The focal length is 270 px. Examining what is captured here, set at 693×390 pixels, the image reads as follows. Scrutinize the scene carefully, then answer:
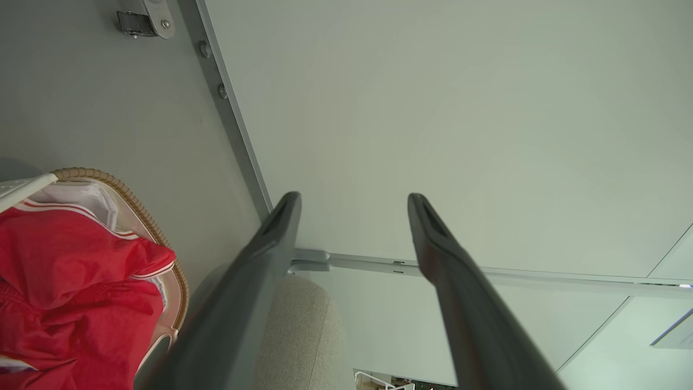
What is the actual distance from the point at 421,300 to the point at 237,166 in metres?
0.82

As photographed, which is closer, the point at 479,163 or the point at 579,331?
the point at 479,163

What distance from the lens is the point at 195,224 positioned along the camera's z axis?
62.4cm

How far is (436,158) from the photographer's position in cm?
63.7

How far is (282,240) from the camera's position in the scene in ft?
0.27

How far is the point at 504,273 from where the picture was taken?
0.84 metres

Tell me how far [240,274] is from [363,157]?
613 mm

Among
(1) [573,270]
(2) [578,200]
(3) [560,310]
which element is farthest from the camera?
(3) [560,310]

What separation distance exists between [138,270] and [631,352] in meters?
1.71

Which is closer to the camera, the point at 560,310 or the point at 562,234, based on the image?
the point at 562,234

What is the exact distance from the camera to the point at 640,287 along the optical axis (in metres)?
0.78

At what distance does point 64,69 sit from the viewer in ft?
1.17

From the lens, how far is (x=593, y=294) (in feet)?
2.73

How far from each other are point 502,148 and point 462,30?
271 mm

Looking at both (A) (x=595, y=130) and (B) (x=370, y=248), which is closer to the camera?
(A) (x=595, y=130)

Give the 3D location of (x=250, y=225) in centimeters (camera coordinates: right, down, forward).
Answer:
(-31.6, 12.7, 85.2)

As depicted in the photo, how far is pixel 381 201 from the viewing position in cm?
74.8

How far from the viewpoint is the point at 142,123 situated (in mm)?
484

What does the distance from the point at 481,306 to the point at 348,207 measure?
72.6cm

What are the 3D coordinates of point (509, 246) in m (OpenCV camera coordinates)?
(0.475, 0.178, 0.768)

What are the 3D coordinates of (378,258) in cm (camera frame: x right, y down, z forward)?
(10.5, 25.3, 91.4)

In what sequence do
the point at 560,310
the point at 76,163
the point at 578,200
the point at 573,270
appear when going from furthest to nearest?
the point at 560,310
the point at 573,270
the point at 578,200
the point at 76,163

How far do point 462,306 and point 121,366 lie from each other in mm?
429
